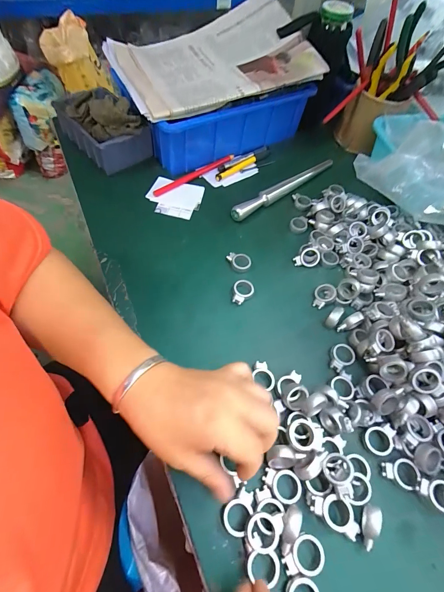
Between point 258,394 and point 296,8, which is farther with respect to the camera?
point 296,8

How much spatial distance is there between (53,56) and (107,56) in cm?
142.2

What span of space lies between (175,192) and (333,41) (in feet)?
1.158

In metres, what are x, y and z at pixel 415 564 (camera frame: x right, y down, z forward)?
(0.167, 0.233, 0.245)

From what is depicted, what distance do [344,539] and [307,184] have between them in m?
0.467

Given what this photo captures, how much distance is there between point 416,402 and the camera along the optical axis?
0.285 meters

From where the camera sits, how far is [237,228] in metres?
0.423

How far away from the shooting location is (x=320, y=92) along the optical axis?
530mm

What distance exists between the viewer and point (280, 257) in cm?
40.7

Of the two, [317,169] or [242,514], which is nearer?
[242,514]

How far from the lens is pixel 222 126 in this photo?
0.441 metres

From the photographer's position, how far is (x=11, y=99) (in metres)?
1.418

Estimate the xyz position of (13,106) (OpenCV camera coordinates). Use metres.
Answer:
(-1.050, -0.950, 1.437)

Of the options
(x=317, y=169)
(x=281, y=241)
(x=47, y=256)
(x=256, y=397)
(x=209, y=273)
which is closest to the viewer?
(x=256, y=397)

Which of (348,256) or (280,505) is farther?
(348,256)

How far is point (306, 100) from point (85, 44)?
7.369ft

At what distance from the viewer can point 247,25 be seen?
1.599 ft

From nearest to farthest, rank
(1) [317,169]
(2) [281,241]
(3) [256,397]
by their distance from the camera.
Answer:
1. (3) [256,397]
2. (2) [281,241]
3. (1) [317,169]

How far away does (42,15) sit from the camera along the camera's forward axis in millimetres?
1917

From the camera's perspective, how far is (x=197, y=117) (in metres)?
0.412

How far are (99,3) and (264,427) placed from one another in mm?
2713

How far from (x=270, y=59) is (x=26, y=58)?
195.6 centimetres

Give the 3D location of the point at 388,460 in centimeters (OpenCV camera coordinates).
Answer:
(16.2, 16.0, 27.8)
